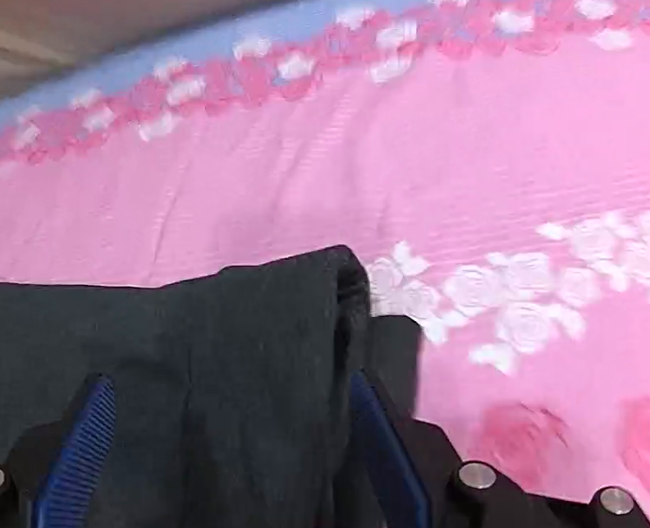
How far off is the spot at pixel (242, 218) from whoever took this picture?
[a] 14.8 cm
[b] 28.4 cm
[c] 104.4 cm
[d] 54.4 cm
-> b
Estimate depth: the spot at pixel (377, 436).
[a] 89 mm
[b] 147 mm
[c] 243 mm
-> a
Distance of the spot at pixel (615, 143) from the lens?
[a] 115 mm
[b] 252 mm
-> b
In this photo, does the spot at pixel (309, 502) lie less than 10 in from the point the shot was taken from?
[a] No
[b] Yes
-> b
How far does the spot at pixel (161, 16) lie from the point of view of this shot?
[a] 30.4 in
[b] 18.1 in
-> b
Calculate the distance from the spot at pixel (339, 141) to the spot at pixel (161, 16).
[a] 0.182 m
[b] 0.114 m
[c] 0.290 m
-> c
